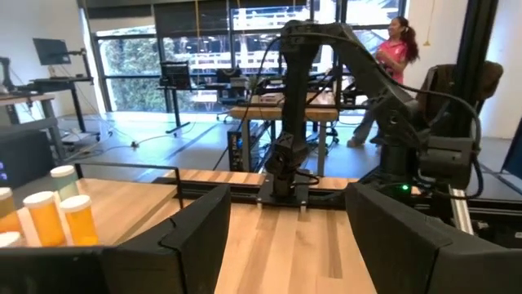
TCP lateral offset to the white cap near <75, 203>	Left by 21.6 centimeters
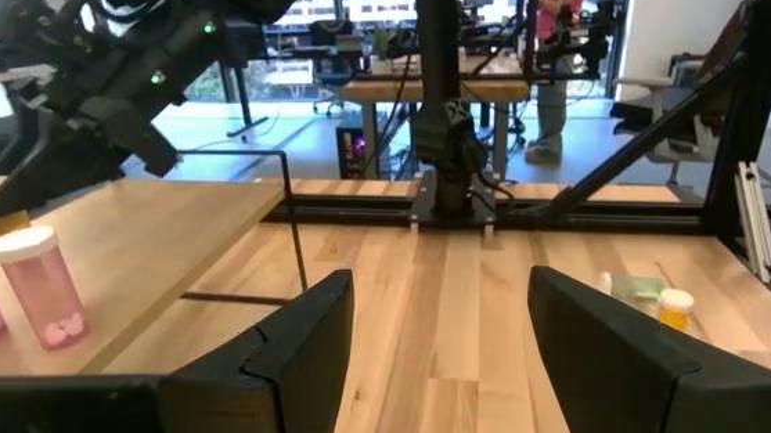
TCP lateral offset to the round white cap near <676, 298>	Right by 23.7 centimeters
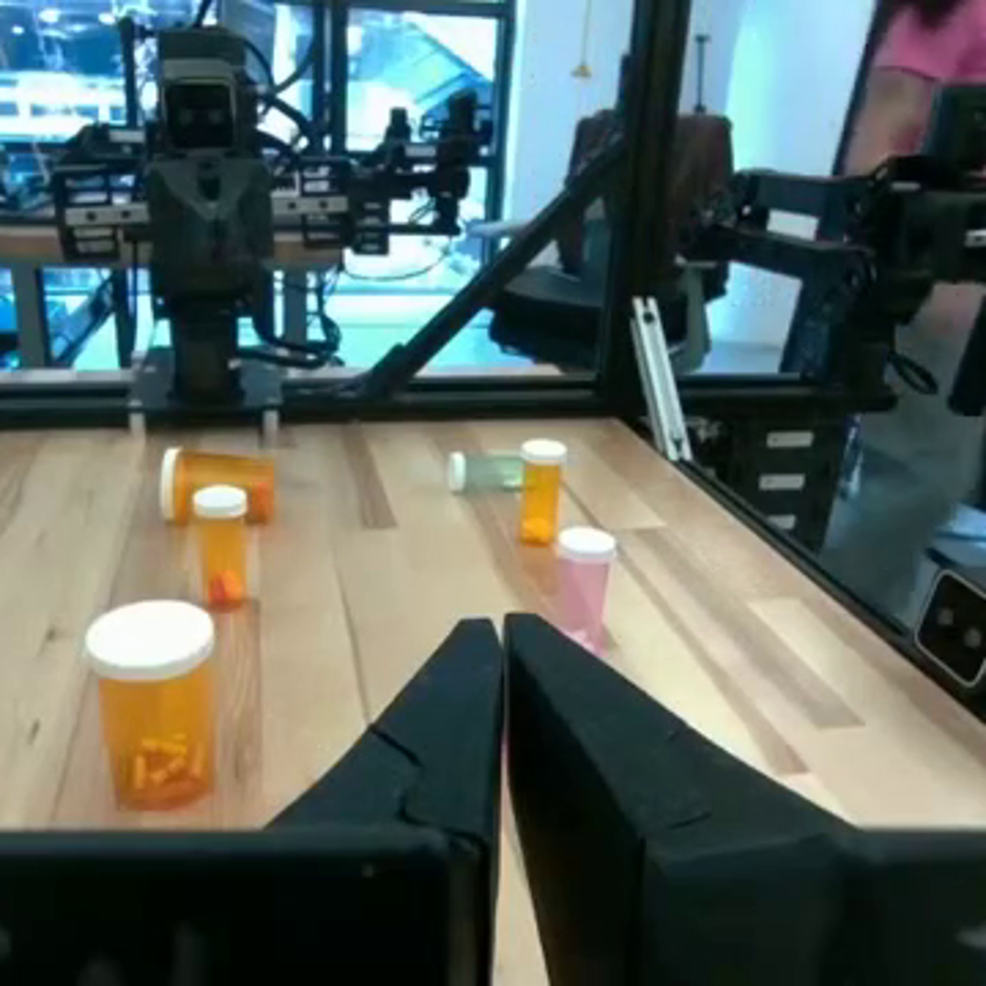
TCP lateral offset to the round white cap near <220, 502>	Left by 10.9 centimeters
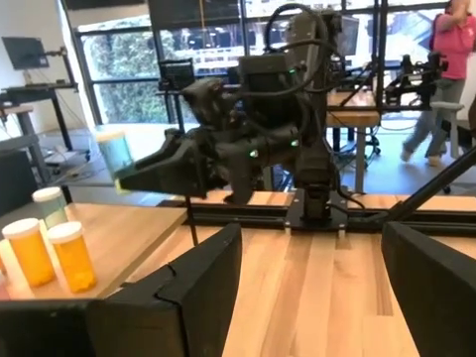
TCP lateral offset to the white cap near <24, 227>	Left by 24.6 centimeters
